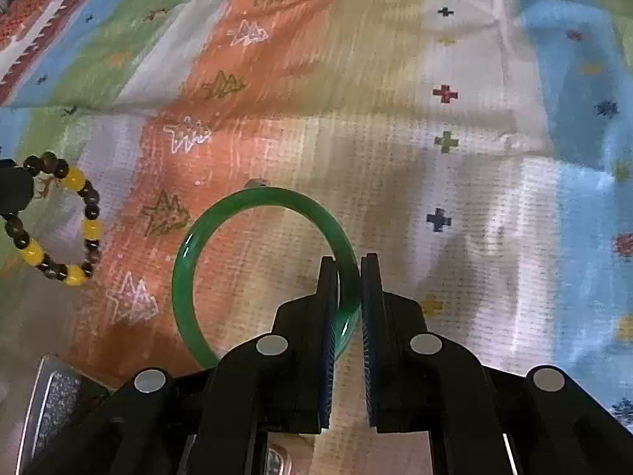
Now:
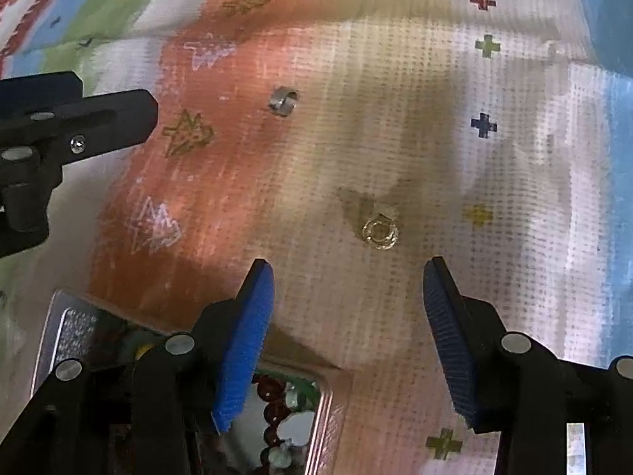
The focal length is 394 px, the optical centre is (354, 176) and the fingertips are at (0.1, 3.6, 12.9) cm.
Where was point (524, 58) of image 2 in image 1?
[481, 153]
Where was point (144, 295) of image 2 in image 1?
[123, 363]
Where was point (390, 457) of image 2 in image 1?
out of view
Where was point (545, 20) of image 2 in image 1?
[504, 111]
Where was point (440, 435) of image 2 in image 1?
out of view
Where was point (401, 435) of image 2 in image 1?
out of view
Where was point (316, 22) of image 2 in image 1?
[287, 113]
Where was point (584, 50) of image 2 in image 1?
[540, 142]
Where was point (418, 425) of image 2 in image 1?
out of view
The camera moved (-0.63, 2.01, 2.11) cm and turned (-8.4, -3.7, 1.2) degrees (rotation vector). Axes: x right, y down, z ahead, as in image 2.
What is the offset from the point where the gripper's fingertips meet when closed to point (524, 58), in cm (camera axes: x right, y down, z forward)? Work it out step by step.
Same point in image 1: (481, 153)
Lens distortion: too large to triangulate
Depth: about 22.9 cm
Right of the camera: about 10.9 cm
Down from the camera: about -7.6 cm
Offset = (right, down, depth) - fingertips = (10.9, -7.6, 22.9) - (0.1, 3.6, 12.9) = (10.8, -11.2, 10.0) cm
Would closing now pinch that exact spot? no
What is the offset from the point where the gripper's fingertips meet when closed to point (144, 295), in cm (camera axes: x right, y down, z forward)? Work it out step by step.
Same point in image 1: (123, 363)
Lens distortion: too large to triangulate
Depth: about 20.6 cm
Right of the camera: about -12.7 cm
Down from the camera: about 7.2 cm
Offset = (right, down, depth) - fingertips = (-12.7, 7.2, 20.6) - (0.1, 3.6, 12.9) = (-12.8, 3.6, 7.7) cm
Would closing now pinch that exact spot? no
